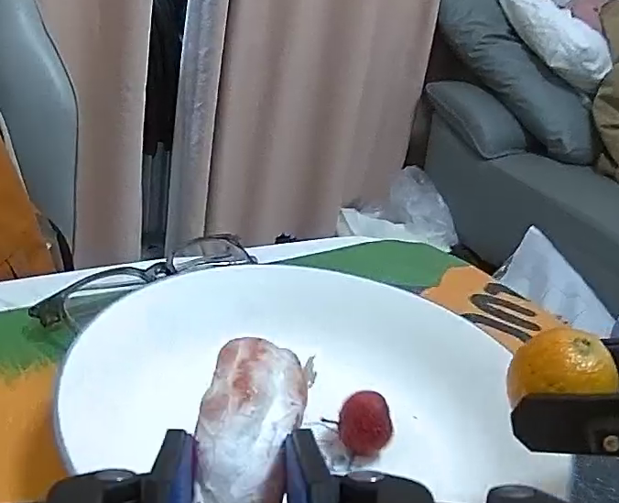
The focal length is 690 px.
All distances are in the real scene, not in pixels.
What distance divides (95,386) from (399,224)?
5.972ft

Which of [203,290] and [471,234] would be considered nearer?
[203,290]

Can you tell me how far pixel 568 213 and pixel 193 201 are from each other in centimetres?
95.8

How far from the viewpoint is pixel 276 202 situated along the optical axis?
74.67 inches

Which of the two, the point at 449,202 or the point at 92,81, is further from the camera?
the point at 449,202

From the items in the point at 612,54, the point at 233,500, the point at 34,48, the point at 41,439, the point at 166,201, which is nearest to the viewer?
the point at 233,500

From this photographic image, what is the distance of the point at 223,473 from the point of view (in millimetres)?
142

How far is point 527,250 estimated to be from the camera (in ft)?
5.538

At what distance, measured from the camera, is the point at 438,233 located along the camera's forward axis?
198.4 centimetres

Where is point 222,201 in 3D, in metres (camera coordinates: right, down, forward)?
(-0.227, -0.132, 1.773)

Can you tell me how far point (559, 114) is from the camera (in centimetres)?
187.9

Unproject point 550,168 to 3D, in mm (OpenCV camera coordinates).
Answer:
(696, -242, 1869)

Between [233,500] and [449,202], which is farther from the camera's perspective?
[449,202]

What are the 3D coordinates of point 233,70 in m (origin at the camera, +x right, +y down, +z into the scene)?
(-0.177, -0.434, 1.585)

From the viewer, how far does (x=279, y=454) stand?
147 mm

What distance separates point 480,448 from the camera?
0.283 meters

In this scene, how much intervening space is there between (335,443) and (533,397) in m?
0.106

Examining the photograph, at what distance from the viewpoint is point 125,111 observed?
148.1 cm

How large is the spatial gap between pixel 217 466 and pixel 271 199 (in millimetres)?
1748

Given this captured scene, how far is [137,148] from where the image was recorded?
155.1 cm

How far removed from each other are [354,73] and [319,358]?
1.604 m

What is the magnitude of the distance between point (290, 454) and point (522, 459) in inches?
6.25

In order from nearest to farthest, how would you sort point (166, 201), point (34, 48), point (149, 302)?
point (149, 302), point (34, 48), point (166, 201)
